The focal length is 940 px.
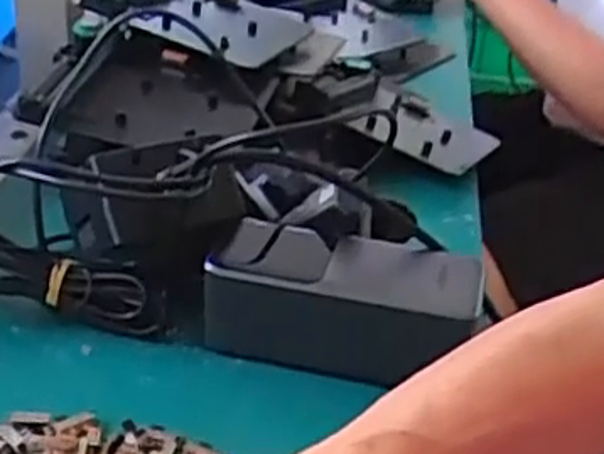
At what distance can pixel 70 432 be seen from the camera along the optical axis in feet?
1.27

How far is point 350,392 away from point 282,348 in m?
0.04

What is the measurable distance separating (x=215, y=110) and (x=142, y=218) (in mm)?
157

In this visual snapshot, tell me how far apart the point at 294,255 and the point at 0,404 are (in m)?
0.15

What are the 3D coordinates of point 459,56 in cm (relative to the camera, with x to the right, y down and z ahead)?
(14.4, -15.5, 86.2)

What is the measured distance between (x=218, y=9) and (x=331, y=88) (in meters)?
0.10

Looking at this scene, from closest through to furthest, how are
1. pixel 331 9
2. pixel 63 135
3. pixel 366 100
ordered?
1. pixel 63 135
2. pixel 366 100
3. pixel 331 9

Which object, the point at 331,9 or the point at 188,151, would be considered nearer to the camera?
the point at 188,151

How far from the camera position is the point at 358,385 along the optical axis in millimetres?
437

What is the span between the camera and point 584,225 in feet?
3.56

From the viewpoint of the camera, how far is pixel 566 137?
1.19 metres

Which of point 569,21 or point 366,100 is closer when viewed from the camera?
point 366,100

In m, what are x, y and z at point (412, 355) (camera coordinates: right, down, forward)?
(0.051, 0.059, 0.425)

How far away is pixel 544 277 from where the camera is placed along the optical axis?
1.07 metres

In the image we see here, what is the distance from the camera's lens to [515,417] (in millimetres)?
291

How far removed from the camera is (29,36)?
0.71 metres

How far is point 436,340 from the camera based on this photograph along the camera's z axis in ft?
1.38

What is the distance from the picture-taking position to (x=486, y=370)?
296 millimetres

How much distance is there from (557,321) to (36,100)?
351 millimetres

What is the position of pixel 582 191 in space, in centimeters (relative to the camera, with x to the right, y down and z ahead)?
(33.9, -4.3, 112.1)

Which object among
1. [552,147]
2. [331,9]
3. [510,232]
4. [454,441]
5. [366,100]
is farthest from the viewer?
[552,147]

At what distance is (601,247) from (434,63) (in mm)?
386

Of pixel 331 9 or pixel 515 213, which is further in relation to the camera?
pixel 515 213
